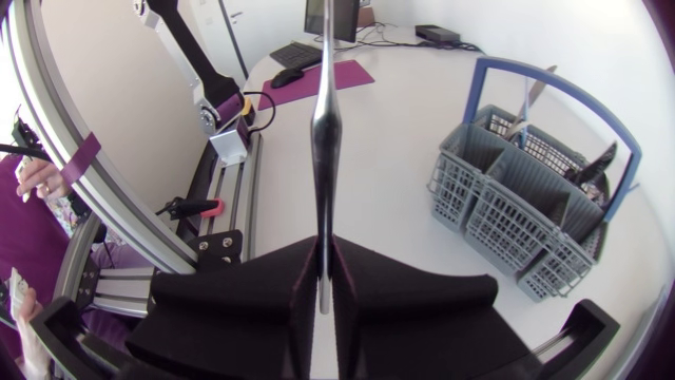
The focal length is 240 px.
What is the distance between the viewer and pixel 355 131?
490mm

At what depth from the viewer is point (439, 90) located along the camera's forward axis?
0.565 meters

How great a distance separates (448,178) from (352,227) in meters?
0.147

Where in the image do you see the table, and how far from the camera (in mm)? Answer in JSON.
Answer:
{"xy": [422, 116], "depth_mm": 488}

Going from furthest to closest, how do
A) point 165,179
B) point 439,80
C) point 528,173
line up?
point 165,179 → point 439,80 → point 528,173

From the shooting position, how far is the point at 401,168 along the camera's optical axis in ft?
1.279

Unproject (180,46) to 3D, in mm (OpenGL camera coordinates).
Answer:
(-245, 218, -301)

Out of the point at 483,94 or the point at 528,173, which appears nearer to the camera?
the point at 528,173

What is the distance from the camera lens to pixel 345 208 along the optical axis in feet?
1.164

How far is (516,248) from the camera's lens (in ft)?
0.633

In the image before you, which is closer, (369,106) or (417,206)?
(417,206)

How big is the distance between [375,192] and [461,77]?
1.739ft

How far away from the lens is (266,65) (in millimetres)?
1006

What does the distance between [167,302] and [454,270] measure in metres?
0.297

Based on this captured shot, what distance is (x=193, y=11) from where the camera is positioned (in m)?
1.949

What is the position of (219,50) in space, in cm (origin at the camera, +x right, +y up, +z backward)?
(-128.4, 152.1, -235.4)

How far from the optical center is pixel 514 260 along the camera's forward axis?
0.651ft

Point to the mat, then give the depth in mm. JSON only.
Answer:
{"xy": [350, 76], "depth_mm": 709}

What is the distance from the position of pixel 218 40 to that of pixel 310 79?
234.1 centimetres
